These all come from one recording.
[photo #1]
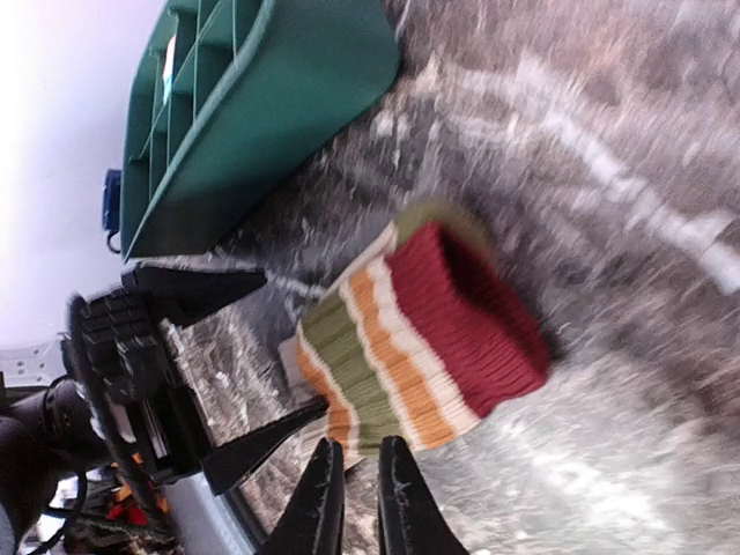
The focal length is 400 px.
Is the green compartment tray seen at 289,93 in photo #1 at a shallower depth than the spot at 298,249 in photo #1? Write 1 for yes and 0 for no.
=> 1
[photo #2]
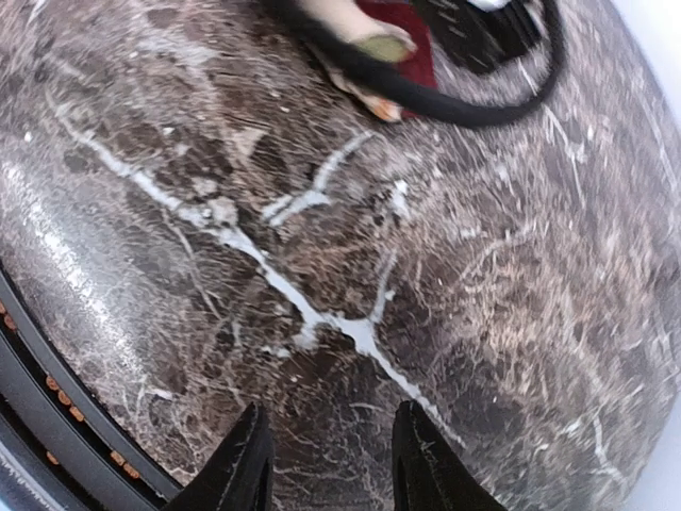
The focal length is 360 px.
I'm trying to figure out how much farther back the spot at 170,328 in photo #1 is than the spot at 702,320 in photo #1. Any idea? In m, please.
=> 0.398
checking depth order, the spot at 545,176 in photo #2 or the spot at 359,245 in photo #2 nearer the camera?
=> spot at 359,245 in photo #2
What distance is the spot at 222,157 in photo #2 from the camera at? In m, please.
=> 0.153
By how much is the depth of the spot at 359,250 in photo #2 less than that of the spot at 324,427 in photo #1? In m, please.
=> 0.046
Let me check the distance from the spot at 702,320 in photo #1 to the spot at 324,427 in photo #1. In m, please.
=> 0.193
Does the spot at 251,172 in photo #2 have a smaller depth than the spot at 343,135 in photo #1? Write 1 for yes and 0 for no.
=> 1
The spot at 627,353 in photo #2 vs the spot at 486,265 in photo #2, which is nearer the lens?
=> spot at 486,265 in photo #2
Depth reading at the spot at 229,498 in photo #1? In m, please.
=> 0.352
